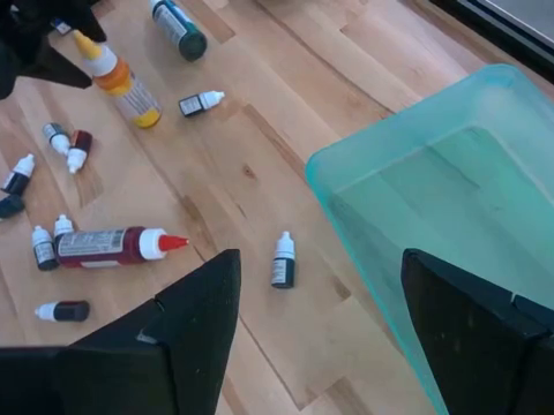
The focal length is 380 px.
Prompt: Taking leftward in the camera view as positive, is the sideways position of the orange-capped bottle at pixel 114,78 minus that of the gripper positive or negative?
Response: Positive.

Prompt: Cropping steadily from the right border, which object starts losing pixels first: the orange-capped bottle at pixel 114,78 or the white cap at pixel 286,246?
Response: The white cap.

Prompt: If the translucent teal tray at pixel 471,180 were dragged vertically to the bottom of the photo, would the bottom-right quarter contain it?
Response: Yes.

